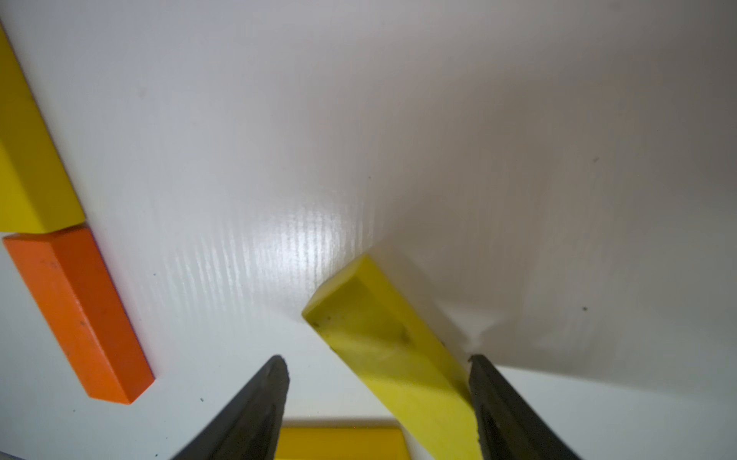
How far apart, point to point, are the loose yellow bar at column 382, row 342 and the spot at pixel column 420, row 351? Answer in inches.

0.5 in

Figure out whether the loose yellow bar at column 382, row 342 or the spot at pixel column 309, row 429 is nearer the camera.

the loose yellow bar at column 382, row 342

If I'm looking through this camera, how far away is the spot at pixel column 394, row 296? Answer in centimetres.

9.6 cm

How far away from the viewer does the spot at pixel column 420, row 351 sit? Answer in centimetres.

9.0 cm

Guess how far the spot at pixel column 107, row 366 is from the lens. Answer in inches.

5.0 in

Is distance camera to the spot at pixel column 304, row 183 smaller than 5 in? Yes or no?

yes

